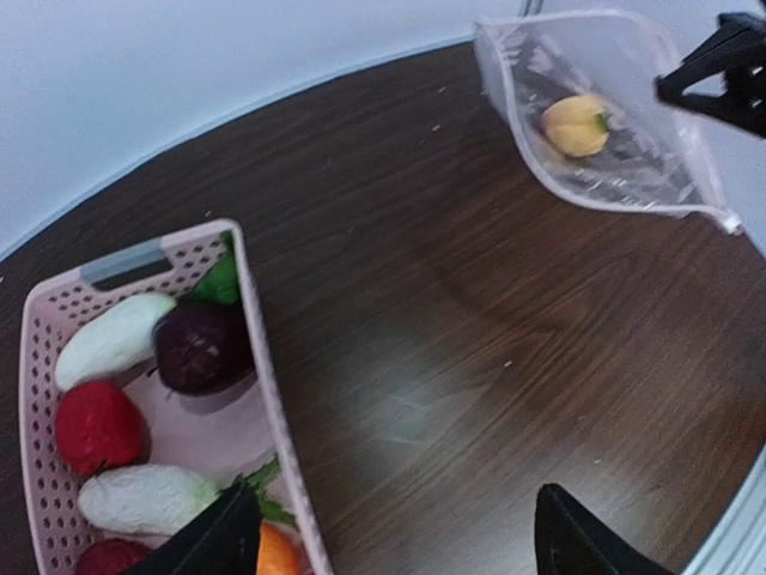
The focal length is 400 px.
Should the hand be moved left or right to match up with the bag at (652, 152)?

right

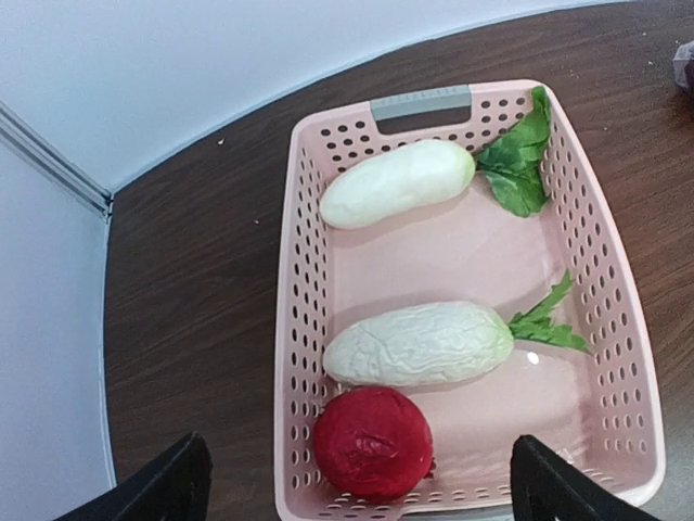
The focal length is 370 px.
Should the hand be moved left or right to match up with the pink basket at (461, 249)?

right

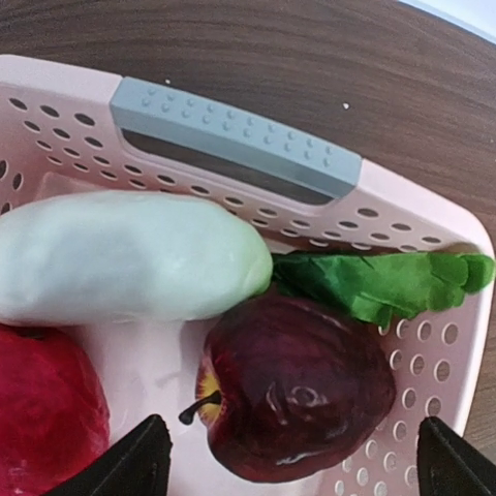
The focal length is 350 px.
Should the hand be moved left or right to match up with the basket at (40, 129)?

left

